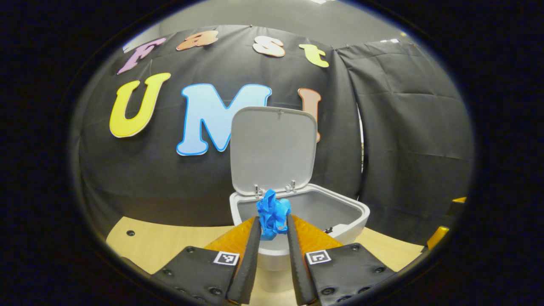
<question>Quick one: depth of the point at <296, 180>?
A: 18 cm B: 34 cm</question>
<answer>B</answer>
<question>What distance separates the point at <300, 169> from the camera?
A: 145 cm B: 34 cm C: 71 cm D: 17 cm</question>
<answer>B</answer>
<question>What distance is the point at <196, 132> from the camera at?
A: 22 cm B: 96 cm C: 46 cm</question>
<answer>C</answer>
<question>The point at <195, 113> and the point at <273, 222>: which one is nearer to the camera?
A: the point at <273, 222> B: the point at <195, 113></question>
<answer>A</answer>
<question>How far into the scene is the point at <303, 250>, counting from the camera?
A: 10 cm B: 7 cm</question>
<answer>B</answer>
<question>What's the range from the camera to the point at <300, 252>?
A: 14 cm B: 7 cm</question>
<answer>B</answer>
